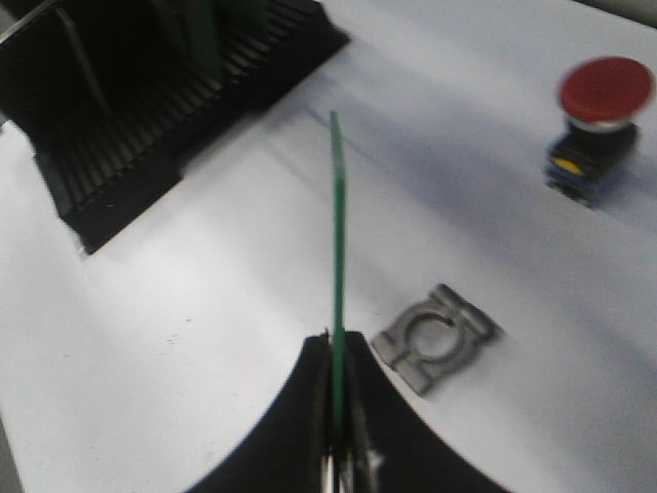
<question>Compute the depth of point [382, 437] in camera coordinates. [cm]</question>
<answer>The camera sees point [382, 437] at a depth of 7.3 cm.</answer>
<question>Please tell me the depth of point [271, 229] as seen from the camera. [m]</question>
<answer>The depth of point [271, 229] is 0.350 m.</answer>
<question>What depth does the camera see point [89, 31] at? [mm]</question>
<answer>The estimated depth of point [89, 31] from the camera is 448 mm.</answer>
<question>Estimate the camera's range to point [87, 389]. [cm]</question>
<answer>Seen from the camera, point [87, 389] lies at a depth of 33.4 cm.</answer>
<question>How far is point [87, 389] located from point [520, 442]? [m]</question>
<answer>Between point [87, 389] and point [520, 442], the distance is 0.265 m.</answer>
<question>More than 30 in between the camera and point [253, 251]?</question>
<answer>nope</answer>
